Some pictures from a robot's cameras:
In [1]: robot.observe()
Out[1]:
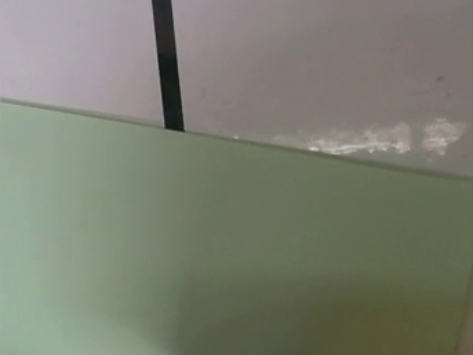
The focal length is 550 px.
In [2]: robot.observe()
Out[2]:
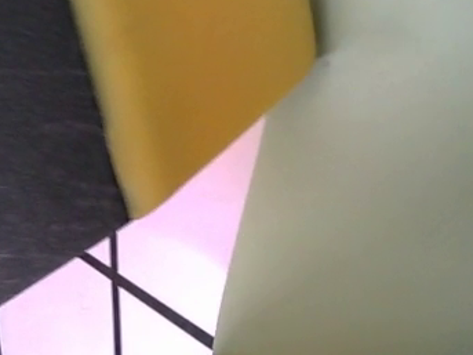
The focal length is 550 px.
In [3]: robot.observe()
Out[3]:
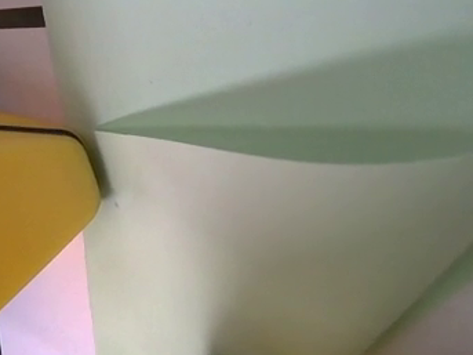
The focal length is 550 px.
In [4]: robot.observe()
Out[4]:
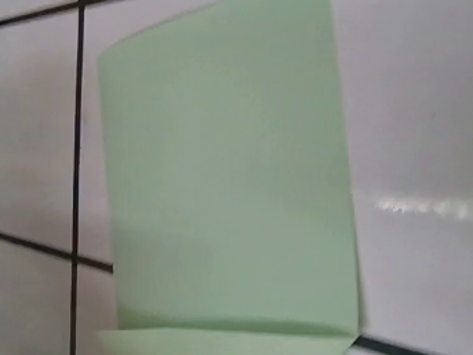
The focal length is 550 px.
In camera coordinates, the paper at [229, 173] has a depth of 16.5 cm.
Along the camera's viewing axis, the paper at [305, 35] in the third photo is 6.9 cm out.
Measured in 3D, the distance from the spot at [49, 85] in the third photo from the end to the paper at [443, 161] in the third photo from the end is 5.3 cm.
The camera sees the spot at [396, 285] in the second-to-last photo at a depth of 6.9 cm.
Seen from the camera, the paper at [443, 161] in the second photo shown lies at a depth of 7.8 cm.
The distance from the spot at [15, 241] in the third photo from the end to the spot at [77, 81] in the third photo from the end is 2.2 cm.
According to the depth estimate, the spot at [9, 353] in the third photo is 15.1 cm from the camera.
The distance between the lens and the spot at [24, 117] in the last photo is 23.6 cm.
